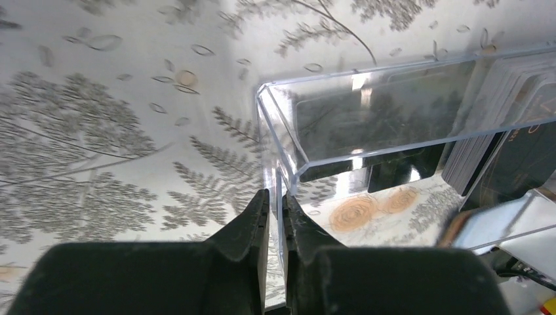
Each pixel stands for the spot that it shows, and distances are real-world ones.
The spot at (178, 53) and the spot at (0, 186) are 4 inches apart.
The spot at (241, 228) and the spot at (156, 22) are 3 inches apart.
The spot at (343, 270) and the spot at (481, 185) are 8 inches apart.
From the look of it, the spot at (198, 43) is 5 inches from the camera.
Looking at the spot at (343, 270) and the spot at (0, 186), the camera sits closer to the spot at (343, 270).
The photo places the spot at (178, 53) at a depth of 5 inches.
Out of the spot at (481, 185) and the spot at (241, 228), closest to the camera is the spot at (241, 228).
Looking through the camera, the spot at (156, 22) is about 4 inches away.
